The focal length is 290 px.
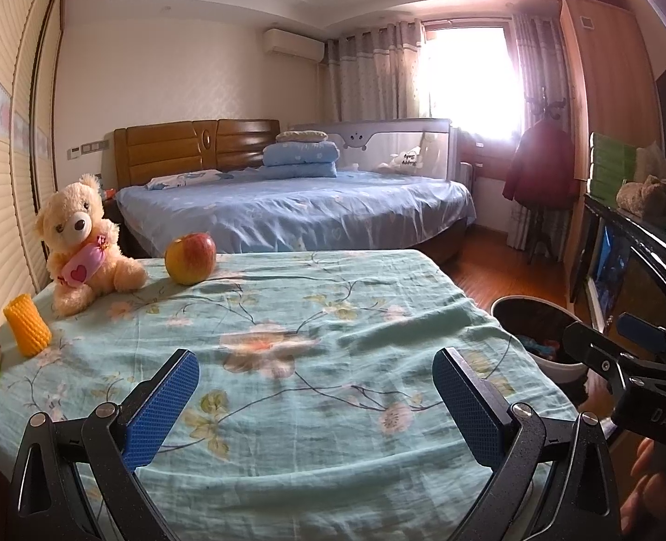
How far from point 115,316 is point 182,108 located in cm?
259.8

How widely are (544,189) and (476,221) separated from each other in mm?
927

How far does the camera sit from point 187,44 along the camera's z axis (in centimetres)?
185.5

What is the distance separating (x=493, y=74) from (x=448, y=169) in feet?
4.344

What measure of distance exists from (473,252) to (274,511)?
221.2cm

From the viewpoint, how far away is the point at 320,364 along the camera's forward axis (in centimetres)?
27.9

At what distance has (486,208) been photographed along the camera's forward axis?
2.452 meters

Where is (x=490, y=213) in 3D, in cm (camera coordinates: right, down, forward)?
(153.3, -54.3, 243.9)

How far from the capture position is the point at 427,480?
6.07 inches

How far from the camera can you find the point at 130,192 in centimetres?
160.8

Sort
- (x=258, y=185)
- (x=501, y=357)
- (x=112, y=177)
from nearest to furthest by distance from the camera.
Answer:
1. (x=501, y=357)
2. (x=258, y=185)
3. (x=112, y=177)

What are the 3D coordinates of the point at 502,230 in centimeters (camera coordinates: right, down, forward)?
(163.9, -38.1, 239.5)

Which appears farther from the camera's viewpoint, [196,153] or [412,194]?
[196,153]

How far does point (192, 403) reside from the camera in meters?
0.217

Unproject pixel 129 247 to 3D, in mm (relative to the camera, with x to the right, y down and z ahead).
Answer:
(-1473, -165, 1695)

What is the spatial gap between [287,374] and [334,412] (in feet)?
0.216

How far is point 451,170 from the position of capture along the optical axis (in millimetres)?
1858

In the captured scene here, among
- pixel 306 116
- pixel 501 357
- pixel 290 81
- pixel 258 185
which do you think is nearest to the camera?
pixel 501 357

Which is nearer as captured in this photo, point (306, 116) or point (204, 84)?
point (204, 84)

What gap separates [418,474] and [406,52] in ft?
10.626

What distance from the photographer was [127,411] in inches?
2.40

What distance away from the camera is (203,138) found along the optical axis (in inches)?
89.84
